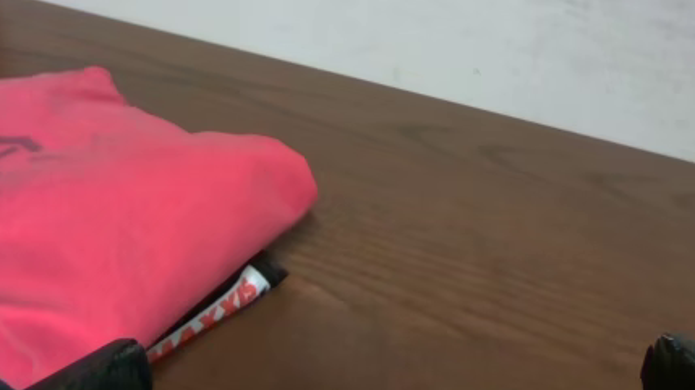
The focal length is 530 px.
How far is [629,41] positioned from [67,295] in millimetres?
542

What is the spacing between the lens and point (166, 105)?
500 mm

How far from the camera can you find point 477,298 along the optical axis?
0.350 m

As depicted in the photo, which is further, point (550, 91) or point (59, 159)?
point (550, 91)

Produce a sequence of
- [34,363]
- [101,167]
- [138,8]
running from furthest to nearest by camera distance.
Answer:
[138,8] > [101,167] > [34,363]

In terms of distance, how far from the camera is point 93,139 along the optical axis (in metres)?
0.311

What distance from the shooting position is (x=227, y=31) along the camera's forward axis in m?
0.621

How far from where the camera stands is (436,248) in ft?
1.270

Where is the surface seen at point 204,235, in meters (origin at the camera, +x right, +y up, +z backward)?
(-0.071, -0.020, -0.277)

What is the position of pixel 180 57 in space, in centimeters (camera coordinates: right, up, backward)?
(-18.1, 15.1, -59.2)

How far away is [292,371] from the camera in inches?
11.33

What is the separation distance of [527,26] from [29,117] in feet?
1.482

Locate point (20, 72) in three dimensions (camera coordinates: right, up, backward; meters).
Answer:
(-0.300, 0.114, -0.510)

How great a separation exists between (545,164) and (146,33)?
0.475m

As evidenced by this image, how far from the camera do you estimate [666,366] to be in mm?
84

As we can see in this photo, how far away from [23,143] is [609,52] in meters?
0.525

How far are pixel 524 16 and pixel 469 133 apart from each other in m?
0.136

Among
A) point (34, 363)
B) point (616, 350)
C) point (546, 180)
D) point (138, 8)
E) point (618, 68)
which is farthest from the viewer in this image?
point (138, 8)

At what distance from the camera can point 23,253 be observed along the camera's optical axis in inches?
9.80

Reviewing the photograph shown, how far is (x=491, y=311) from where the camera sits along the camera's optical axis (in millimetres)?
342

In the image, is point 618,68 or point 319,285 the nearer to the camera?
point 319,285

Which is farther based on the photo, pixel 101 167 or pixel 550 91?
pixel 550 91

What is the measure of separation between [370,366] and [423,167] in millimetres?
227
